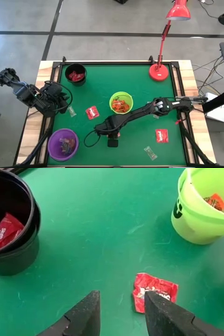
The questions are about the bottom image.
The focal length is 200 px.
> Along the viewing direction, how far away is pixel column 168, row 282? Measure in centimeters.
Roughly 36.8 cm
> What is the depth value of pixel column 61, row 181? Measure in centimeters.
Roughly 44.5 cm
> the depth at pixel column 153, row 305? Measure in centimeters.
Roughly 8.9 cm
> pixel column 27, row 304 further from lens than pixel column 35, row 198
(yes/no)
No
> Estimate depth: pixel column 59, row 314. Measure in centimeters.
Roughly 32.4 cm
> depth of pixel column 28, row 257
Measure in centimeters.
Roughly 31.9 cm
